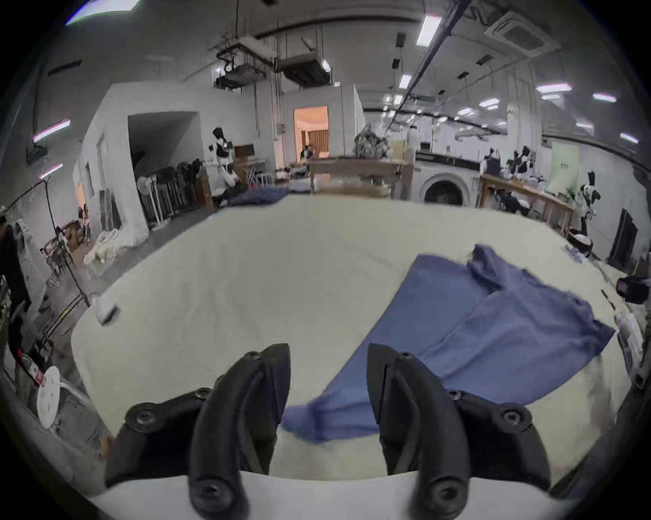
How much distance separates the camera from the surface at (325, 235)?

approx. 0.56 meters

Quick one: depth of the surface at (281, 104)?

approx. 4.91 meters

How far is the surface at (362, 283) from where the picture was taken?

approx. 0.37 meters

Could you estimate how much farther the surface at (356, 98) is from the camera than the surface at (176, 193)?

approx. 1.38 meters

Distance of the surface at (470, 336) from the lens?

approx. 0.25 meters

